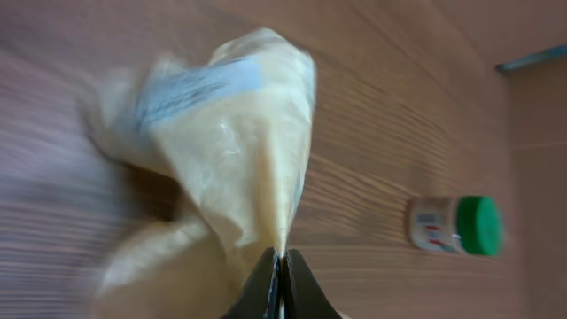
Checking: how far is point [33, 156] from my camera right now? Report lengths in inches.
6.4 inches
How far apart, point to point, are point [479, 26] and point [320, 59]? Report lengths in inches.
17.7 inches
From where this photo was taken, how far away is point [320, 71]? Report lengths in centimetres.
31.7 centimetres
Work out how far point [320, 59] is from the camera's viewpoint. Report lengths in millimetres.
320 millimetres
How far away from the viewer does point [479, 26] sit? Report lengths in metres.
0.562 metres
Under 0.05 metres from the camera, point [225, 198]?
no
